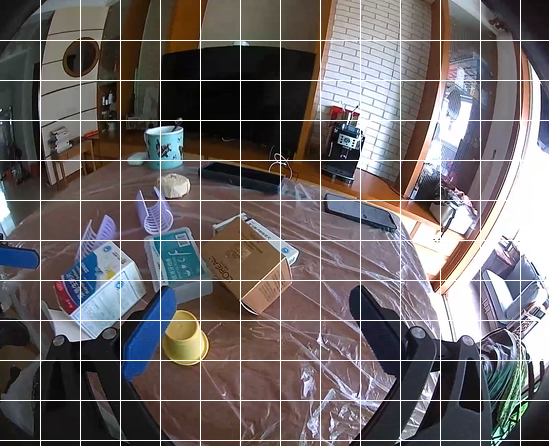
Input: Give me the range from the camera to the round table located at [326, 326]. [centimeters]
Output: 17.8
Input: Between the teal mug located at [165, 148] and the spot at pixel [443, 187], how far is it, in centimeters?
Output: 160.7
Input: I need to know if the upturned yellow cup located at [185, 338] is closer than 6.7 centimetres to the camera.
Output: No.
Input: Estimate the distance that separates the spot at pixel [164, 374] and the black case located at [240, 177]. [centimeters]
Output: 31.7
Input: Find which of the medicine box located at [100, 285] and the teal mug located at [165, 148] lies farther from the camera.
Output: teal mug
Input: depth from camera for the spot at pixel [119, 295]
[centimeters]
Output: 14.2
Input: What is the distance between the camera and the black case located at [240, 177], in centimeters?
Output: 36.1
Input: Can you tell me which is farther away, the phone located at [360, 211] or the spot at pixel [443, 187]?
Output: spot at pixel [443, 187]
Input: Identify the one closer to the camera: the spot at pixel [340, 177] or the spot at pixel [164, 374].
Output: spot at pixel [164, 374]
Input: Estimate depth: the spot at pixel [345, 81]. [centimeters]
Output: 123.1
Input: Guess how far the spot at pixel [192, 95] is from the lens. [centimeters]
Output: 132.2
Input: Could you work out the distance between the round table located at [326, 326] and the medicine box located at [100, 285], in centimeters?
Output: 19.9
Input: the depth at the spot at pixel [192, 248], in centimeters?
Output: 20.1
